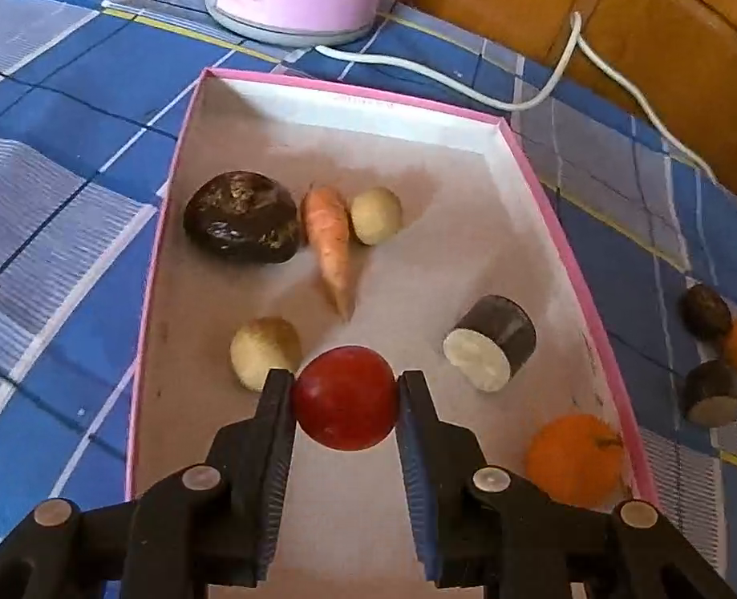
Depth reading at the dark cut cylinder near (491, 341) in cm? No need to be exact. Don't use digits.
Nineteen centimetres.

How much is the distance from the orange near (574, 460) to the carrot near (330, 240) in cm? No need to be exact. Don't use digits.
Thirteen centimetres.

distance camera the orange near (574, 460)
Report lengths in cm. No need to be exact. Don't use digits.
Sixteen centimetres.

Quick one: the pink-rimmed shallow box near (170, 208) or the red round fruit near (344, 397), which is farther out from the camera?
The pink-rimmed shallow box.

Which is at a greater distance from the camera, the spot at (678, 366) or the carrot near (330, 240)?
The spot at (678, 366).

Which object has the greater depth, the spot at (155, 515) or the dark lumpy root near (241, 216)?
The dark lumpy root near (241, 216).

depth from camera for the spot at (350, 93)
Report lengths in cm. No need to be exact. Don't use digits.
Twenty-seven centimetres.

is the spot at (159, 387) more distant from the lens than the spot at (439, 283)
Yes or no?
No.

